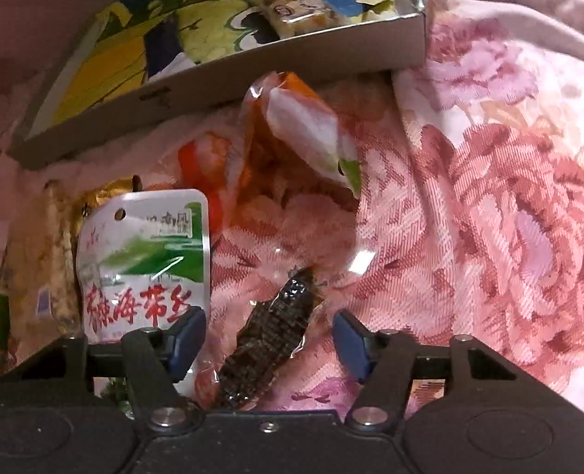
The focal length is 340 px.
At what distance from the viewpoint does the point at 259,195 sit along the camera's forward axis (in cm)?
18.6

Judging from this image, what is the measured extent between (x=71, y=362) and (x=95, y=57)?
0.393 metres

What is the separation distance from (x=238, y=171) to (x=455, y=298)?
0.123 m

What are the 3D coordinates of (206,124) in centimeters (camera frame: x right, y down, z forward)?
(-5.4, -7.2, 20.9)

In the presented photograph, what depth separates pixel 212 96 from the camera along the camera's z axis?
0.199m

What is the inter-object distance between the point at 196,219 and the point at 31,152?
200 mm

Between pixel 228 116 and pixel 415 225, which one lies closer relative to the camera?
pixel 415 225

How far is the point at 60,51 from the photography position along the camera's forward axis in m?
0.346

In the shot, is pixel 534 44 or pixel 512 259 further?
pixel 534 44

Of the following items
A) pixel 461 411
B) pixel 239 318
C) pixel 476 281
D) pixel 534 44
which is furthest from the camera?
pixel 534 44

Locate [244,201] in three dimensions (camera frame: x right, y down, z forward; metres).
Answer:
(-0.026, -0.019, 0.185)

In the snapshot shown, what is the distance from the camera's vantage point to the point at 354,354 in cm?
10.1

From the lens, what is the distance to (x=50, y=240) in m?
0.179

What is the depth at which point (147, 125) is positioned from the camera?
223 mm

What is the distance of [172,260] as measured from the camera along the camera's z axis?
16.7 centimetres

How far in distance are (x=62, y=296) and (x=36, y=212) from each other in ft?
0.239

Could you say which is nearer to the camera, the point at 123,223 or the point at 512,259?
the point at 512,259

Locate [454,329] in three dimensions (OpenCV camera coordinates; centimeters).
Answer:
(7.5, 4.2, 14.2)

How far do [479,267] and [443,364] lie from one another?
0.084 metres

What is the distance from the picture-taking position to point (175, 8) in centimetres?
31.0

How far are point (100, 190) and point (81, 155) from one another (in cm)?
7.3

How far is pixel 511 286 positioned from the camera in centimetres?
14.2

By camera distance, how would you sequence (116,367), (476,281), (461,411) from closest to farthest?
(461,411) < (116,367) < (476,281)
